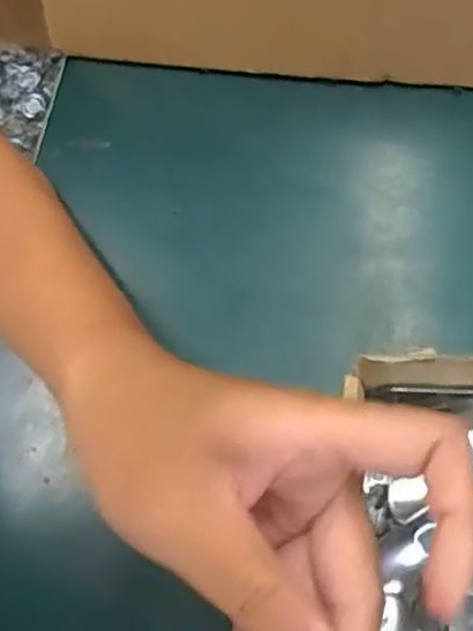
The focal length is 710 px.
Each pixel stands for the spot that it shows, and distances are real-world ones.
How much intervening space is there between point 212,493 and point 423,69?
26.3 centimetres

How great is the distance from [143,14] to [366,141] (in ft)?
0.467

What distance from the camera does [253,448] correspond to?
20.5cm

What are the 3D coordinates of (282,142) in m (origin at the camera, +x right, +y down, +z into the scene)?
(0.024, -0.094, 0.377)

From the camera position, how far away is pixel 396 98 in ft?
1.232

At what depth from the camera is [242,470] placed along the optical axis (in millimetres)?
211

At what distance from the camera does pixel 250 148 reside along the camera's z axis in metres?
0.378

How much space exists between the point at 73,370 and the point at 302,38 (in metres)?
0.221

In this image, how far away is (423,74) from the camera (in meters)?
0.368

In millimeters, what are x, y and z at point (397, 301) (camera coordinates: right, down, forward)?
(76, -7, 335)

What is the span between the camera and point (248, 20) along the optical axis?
36.7cm

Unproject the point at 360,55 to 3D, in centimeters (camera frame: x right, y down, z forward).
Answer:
(6.7, -14.2, 36.7)

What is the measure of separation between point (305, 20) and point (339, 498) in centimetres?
25.4

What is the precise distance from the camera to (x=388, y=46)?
0.361m

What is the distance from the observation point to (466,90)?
1.208ft

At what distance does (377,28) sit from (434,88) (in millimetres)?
48

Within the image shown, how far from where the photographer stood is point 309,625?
0.199 m
